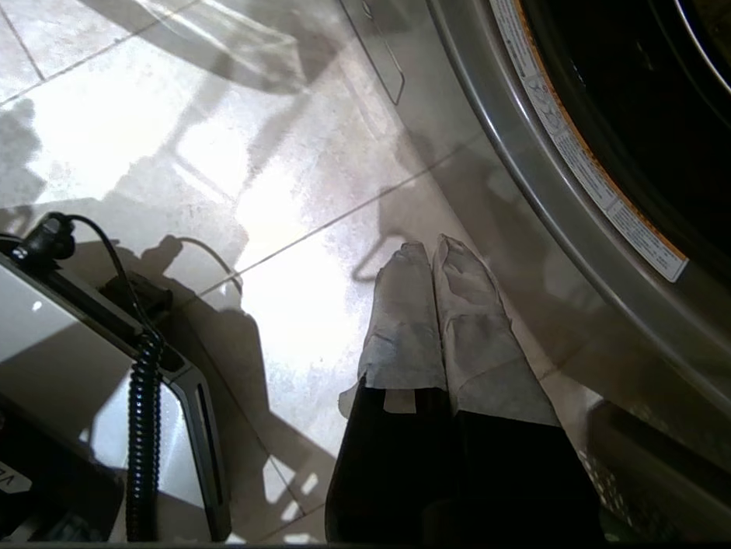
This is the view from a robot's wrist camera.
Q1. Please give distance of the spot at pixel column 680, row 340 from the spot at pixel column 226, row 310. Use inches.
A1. They're about 20.7 inches apart.

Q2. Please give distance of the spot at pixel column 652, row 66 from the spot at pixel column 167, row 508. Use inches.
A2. They're about 20.3 inches apart.

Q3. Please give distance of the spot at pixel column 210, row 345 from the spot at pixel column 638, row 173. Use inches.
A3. They're about 21.7 inches apart.

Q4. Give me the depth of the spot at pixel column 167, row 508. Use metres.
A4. About 0.445 metres.

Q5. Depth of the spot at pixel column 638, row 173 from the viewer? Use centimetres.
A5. Depth: 30.5 centimetres.

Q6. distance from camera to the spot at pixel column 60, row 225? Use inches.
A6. It's 17.8 inches away.

